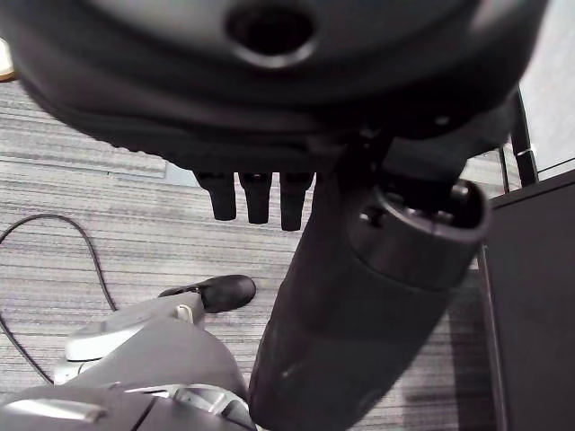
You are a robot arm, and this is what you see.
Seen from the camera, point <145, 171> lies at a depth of 60cm.
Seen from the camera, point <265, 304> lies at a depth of 58cm.
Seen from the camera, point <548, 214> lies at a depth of 33cm.
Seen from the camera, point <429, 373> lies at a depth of 63cm.
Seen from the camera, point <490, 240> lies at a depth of 40cm.
